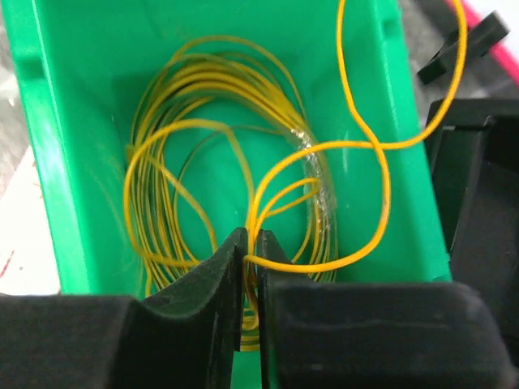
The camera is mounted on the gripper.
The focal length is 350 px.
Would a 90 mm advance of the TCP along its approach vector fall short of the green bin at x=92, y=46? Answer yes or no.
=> No.
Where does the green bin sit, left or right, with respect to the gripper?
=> Left.
